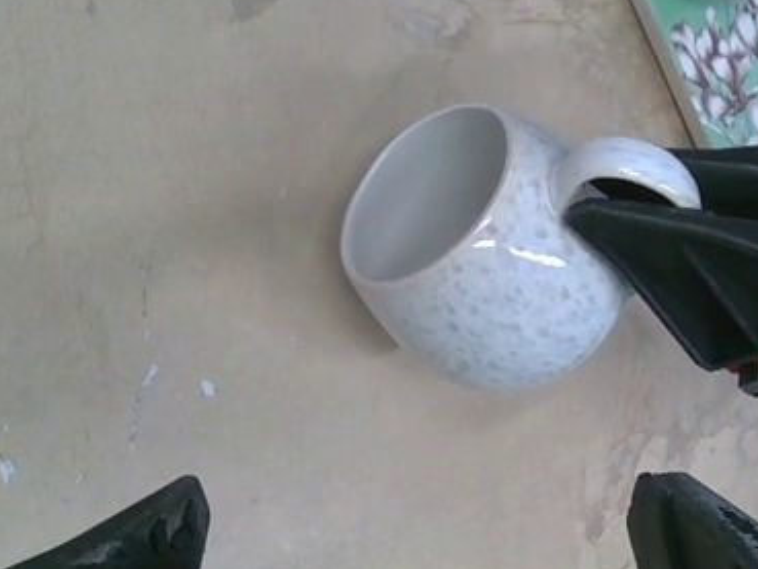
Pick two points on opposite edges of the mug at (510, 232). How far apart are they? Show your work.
Real size ≈ 10.4 cm
Endpoints: (387, 148), (621, 308)
Size in pixels = sqrt((621 - 387)^2 + (308 - 148)^2) = 283 px
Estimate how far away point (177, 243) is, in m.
0.314
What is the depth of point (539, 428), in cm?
42.6
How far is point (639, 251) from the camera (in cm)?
28.3
